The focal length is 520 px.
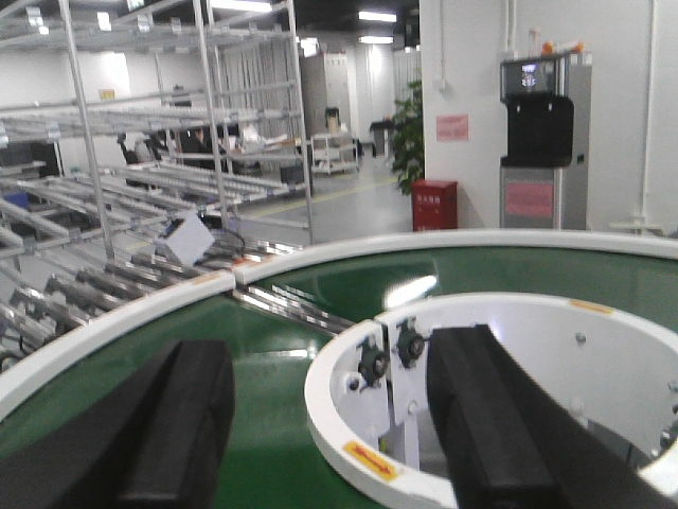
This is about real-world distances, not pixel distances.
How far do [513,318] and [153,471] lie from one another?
1086 mm

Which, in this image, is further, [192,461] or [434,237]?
[434,237]

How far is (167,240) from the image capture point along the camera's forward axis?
1706 mm

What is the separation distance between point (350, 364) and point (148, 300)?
0.56 m

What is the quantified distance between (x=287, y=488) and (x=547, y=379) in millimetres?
650

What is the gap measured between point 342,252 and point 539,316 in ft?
2.13

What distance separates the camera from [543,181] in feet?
10.14

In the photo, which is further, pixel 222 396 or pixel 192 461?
pixel 222 396

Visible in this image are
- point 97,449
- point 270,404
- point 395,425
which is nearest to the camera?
point 97,449

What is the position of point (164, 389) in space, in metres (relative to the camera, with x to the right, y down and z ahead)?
(-0.032, 0.031, 0.103)

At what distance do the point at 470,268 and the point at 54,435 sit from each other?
4.552ft

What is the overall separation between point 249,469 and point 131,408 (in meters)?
0.68

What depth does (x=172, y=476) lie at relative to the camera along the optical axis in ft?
0.28

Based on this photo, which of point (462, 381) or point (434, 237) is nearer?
point (462, 381)

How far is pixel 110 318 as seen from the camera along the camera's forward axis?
45.18 inches

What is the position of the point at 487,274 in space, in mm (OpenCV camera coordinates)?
(411, 107, 1350)

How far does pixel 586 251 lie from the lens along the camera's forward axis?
1.46 m

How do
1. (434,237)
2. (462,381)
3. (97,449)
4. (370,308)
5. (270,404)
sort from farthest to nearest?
(434,237) > (370,308) > (270,404) > (462,381) > (97,449)

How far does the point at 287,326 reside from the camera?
1130 mm

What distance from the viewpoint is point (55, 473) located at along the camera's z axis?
72 millimetres

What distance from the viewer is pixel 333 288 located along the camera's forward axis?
1328 millimetres

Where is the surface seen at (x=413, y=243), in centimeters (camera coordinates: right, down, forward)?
(26.3, 3.3, 160.8)

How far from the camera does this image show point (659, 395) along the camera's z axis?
2.793 ft
